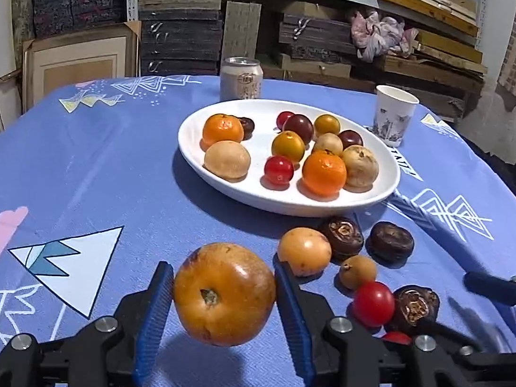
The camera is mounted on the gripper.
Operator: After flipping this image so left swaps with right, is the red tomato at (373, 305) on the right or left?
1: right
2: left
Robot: 2
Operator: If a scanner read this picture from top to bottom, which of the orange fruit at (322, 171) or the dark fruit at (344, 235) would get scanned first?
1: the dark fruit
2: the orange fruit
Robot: 2
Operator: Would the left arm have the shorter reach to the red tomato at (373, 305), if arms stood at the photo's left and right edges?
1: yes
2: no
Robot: 2
